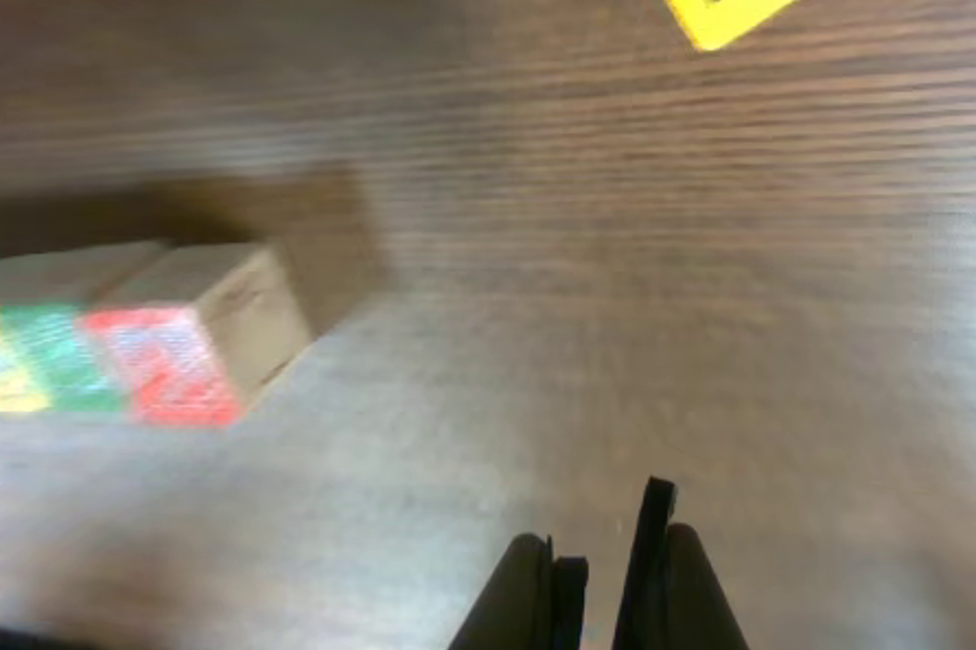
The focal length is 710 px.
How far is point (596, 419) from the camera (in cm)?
16.8
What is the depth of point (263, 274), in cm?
16.0
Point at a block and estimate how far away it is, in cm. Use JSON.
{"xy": [200, 329], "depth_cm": 14.4}
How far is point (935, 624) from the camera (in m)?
0.174
